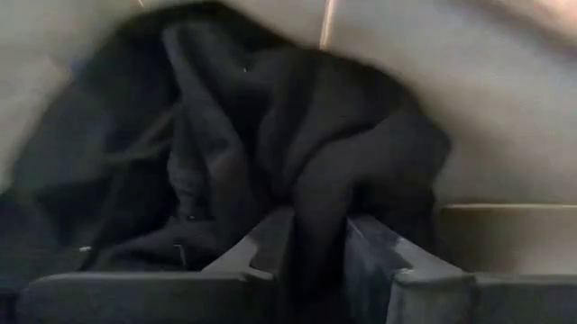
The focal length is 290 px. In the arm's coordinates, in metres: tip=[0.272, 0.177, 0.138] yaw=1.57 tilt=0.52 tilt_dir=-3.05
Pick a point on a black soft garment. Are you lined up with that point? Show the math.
Black soft garment: at (306, 135)
Spot straight below the gripper: (317, 215)
Error right in the image: about -0.004 m
Error up in the image: about 0.028 m
Image right, in the arm's axes = (cos(yaw), sin(yaw)) = (cos(1.57), sin(1.57)) = (0.001, 1.000)
Image up, in the arm's axes = (-sin(yaw), cos(yaw)) = (-1.000, 0.001)
Move = error right * image right + error up * image up = -0.004 * (0.001, 1.000) + 0.028 * (-1.000, 0.001) = (-0.028, -0.004) m
Goal = tip + move = (0.272, 0.177) + (-0.028, -0.004) = (0.244, 0.173) m
Distance to move = sqrt((-0.028)^2 + (-0.004)^2) = 0.028 m
Lined up (within 0.02 m)? 0.028 >= 0.02, so no
